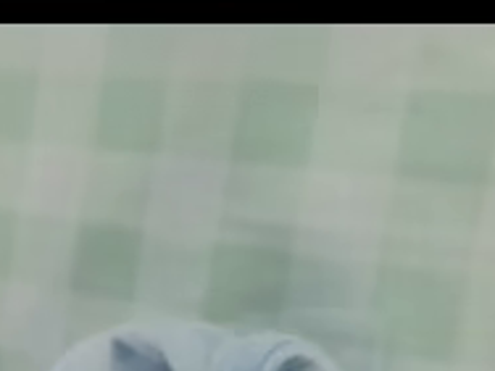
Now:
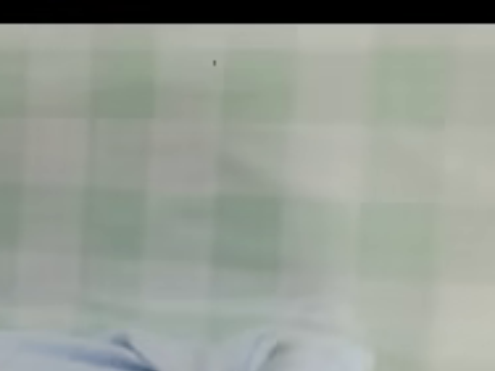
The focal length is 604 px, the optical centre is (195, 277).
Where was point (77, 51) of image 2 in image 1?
out of view
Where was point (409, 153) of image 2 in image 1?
out of view
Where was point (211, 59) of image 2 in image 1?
out of view
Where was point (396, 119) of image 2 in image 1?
out of view
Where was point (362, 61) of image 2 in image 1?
out of view
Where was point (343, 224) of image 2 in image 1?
out of view
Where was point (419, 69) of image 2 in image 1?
out of view
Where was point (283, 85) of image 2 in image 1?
out of view
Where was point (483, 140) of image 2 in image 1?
out of view
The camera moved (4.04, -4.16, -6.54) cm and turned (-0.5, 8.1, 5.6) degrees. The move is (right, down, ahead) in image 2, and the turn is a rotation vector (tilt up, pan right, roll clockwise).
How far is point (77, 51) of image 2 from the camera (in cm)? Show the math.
Match in image 1: out of view, so can't triangulate
Estimated depth ≈ 35.9 cm
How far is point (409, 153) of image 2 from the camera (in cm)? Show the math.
Match in image 1: out of view, so can't triangulate
Estimated depth ≈ 32.2 cm
